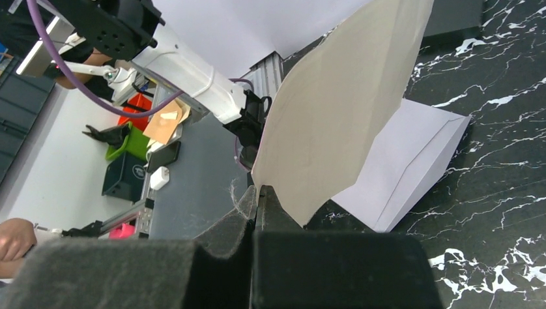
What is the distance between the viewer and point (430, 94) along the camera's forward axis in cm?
47.2

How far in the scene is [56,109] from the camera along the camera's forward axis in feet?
7.24

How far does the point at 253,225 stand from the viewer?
0.09m

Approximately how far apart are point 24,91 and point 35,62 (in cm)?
167.1

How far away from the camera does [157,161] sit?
37.05 inches

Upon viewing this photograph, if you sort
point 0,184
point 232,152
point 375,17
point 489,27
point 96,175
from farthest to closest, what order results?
point 96,175 > point 0,184 > point 232,152 > point 489,27 > point 375,17

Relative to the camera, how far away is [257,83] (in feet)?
2.64

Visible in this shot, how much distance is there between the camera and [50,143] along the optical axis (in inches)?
82.05

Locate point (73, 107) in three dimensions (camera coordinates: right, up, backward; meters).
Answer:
(-1.646, 0.390, -2.319)

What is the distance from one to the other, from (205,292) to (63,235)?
1.08m

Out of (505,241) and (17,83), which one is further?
(17,83)

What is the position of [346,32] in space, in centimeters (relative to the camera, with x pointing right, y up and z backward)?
(3.4, 5.7, -13.1)

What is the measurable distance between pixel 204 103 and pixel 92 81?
120.3 cm

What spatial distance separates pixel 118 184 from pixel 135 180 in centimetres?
12.2

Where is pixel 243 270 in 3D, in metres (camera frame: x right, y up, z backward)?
(-0.006, -0.023, -0.055)

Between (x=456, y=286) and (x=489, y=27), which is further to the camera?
(x=489, y=27)

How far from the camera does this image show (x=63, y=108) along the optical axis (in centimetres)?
225.2

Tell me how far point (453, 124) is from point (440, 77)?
0.318 feet

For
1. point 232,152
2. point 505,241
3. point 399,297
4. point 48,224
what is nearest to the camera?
point 399,297

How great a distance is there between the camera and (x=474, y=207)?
1.197 ft

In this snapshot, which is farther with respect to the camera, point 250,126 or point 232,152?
point 232,152

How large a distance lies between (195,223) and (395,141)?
501 millimetres

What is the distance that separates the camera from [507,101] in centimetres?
39.6
